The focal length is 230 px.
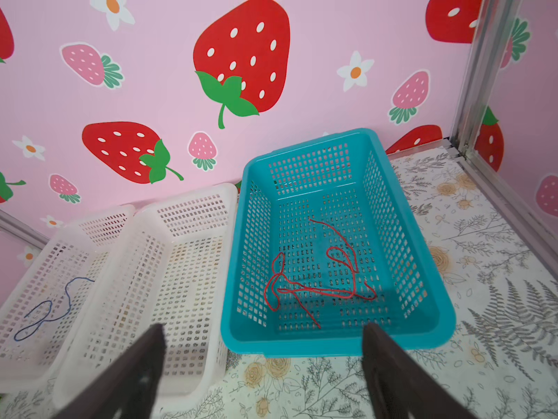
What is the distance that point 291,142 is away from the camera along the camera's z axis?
0.527 meters

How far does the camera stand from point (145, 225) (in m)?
0.524

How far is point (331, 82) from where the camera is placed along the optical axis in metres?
0.444

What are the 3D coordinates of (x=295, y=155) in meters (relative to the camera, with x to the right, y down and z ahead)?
(0.032, -0.105, 0.487)

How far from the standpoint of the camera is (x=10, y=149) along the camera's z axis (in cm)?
49.7

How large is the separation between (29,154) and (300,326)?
2.292ft

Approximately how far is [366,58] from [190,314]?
0.543 m

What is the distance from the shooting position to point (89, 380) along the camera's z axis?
0.353 metres

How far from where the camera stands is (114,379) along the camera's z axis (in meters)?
0.064

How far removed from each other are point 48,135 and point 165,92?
0.985 ft

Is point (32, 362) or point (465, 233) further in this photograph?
point (32, 362)

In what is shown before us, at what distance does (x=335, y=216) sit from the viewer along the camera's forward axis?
18.88 inches

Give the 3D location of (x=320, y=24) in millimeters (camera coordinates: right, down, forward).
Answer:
(66, -280, 379)

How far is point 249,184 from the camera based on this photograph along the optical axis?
0.468 m

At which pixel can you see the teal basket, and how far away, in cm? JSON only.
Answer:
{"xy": [294, 345], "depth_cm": 26.7}

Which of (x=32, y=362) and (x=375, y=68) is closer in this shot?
(x=375, y=68)

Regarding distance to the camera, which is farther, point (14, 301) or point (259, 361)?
point (14, 301)

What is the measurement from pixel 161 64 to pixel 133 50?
4.7 centimetres
